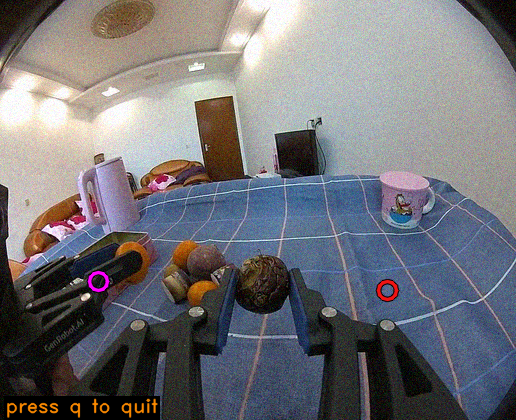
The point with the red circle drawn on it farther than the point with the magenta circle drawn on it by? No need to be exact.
8 centimeters.

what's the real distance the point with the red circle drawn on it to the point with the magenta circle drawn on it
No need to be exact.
26 centimeters.

